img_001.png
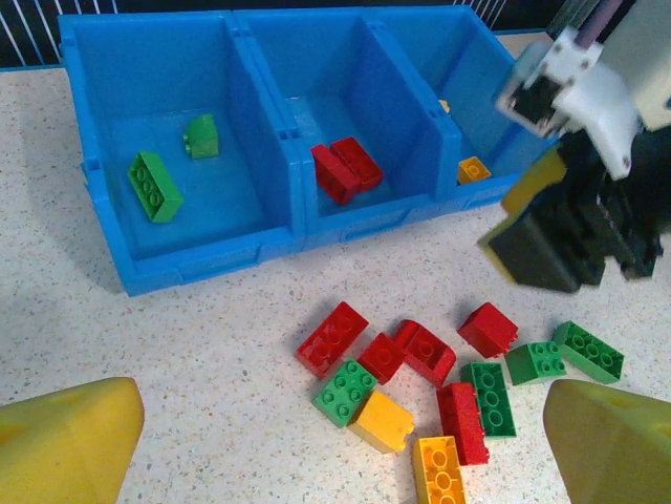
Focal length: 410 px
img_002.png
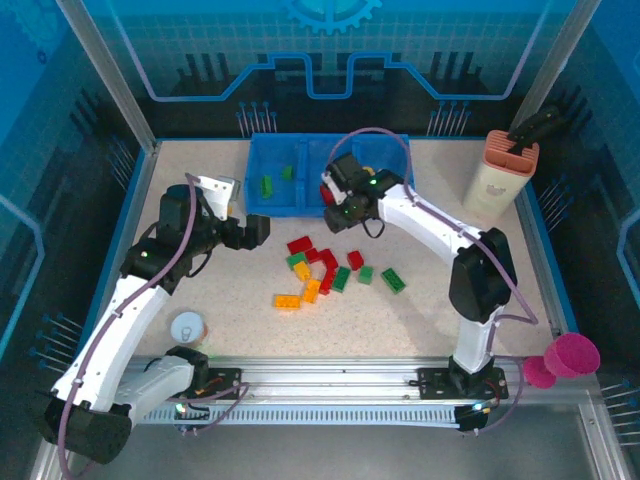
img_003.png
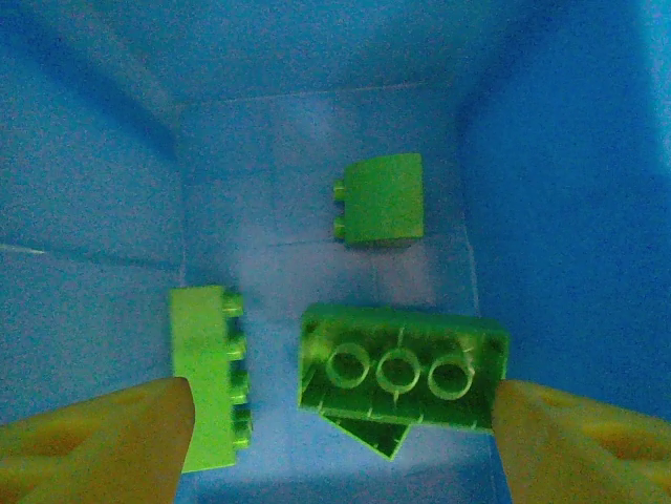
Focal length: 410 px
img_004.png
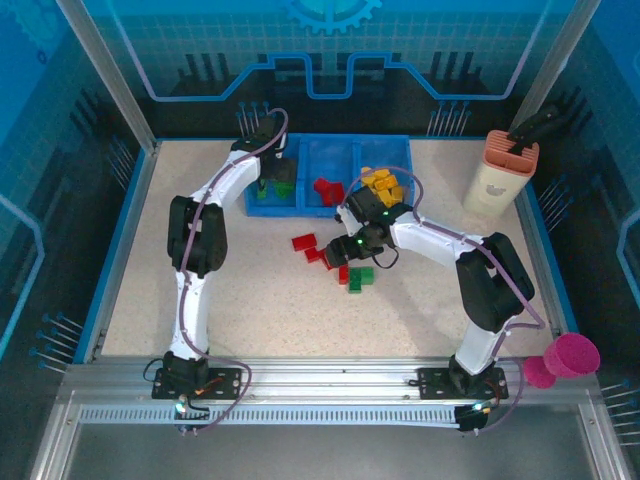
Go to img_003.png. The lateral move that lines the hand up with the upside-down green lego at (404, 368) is 20 millimetres to the right.
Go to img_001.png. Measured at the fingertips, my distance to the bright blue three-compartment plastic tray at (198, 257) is 263 millimetres.
